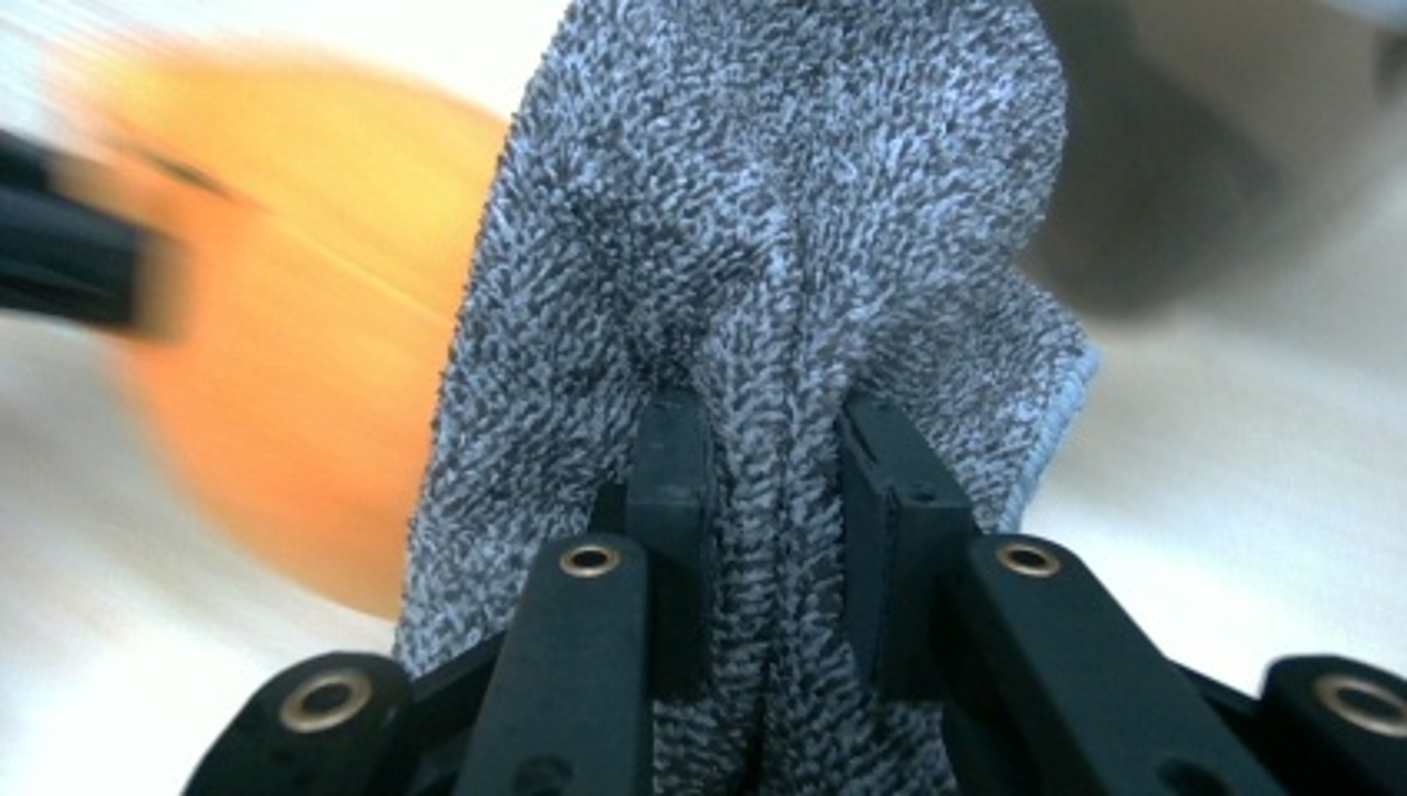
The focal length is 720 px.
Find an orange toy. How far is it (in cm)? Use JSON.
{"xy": [300, 167], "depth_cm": 13.6}
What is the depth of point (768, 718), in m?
0.087
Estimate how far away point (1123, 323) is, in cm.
23.4
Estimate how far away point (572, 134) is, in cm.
9.1
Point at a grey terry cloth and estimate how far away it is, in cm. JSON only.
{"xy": [764, 207], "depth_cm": 9.0}
